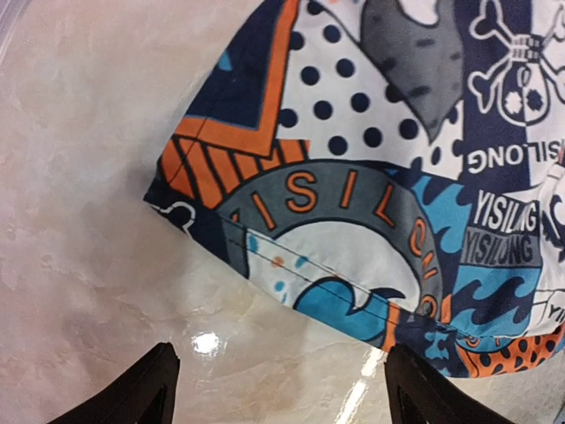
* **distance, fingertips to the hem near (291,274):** 2.2 inches
